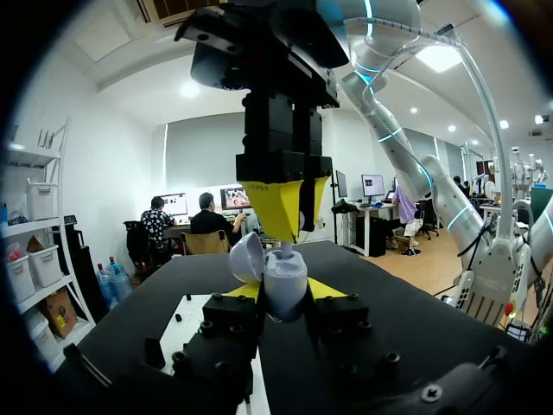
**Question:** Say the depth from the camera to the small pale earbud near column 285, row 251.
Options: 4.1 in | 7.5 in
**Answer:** 4.1 in

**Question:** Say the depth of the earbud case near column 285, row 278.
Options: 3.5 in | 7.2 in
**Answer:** 3.5 in

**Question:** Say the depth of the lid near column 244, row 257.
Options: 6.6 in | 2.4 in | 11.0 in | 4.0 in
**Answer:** 4.0 in

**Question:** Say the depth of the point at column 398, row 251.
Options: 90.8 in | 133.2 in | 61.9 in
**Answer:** 90.8 in

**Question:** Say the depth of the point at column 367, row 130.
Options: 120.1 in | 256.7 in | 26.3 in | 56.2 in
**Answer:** 120.1 in

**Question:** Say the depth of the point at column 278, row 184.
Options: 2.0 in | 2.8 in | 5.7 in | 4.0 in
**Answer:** 2.8 in

